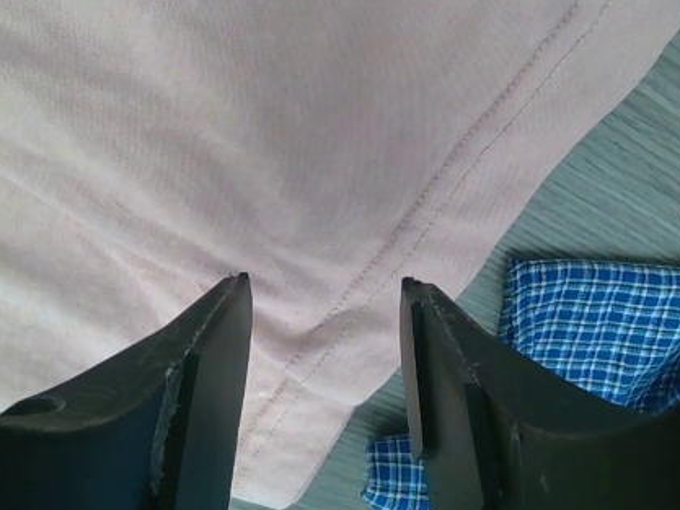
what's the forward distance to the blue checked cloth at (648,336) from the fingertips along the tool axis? It's 0.021 m.
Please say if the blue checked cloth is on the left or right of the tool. It's right for the blue checked cloth.
